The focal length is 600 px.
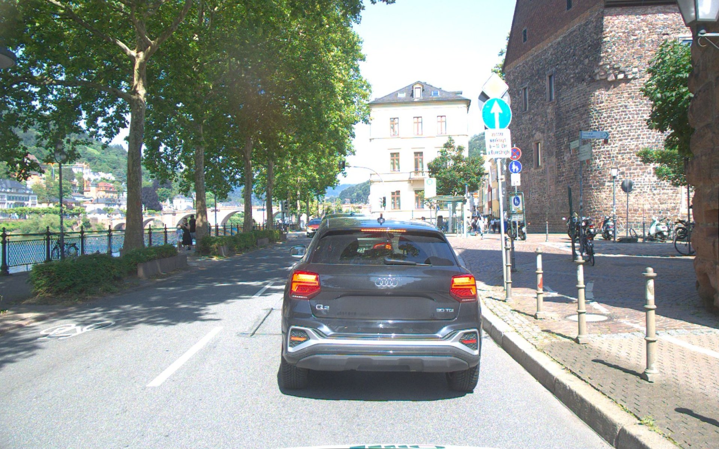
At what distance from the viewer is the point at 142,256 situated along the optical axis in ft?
55.3

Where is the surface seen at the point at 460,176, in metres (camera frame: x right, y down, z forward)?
(6.82, -3.00, 43.26)

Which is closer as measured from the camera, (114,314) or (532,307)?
(532,307)

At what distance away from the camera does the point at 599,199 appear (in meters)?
39.9

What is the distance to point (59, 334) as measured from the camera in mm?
8755

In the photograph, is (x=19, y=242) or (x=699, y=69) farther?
(x=19, y=242)

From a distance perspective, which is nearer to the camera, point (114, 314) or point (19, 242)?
point (114, 314)

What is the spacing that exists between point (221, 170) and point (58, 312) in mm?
38257

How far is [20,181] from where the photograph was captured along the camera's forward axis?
69.9 feet

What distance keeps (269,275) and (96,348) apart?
866 cm

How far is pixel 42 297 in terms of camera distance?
469 inches

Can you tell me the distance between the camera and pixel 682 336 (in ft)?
21.4

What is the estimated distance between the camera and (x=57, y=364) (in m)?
6.81

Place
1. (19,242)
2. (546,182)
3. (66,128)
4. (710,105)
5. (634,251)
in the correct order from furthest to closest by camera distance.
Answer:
(546,182) → (66,128) → (634,251) → (19,242) → (710,105)

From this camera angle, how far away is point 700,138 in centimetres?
795

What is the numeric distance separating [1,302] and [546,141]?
4261 cm

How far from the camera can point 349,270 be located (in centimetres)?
492

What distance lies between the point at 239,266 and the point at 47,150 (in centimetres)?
890

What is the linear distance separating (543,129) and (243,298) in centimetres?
4064

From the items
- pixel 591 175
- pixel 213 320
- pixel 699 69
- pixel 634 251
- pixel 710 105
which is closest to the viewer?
pixel 710 105

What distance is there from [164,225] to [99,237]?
850cm

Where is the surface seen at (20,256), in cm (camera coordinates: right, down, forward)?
(-1043, 103, 1829)

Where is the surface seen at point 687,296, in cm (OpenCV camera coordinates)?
(501, 112, 941)
